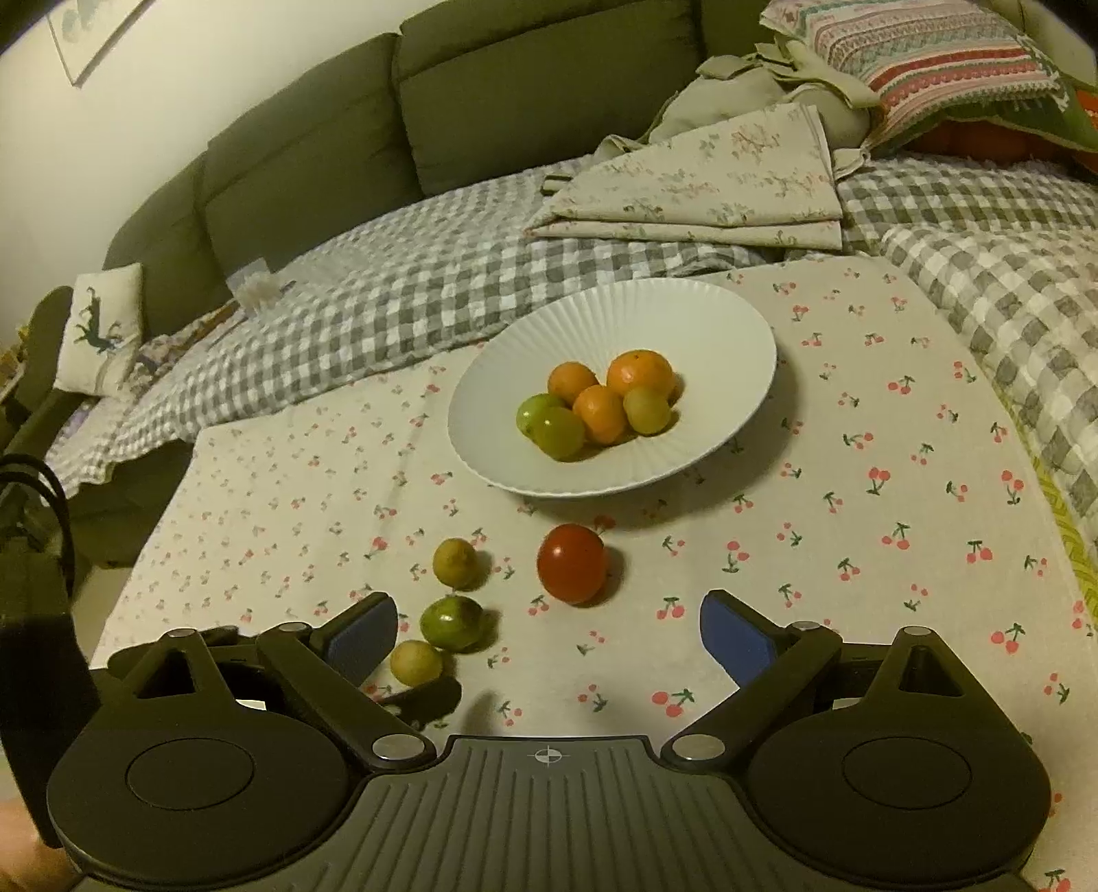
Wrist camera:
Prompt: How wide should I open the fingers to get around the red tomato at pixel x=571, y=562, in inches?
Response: Maybe 1.4 in.

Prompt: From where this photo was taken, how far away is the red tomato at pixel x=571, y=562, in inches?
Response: Close to 9.3 in.

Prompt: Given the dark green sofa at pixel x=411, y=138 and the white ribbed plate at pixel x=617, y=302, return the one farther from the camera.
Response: The dark green sofa, I'd say.

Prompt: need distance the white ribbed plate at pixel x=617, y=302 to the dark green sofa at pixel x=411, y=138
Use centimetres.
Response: Roughly 75.9 cm in a straight line.

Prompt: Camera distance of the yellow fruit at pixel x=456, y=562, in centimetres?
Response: 27.2 cm.

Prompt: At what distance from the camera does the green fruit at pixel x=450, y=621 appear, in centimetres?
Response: Around 24.1 cm.

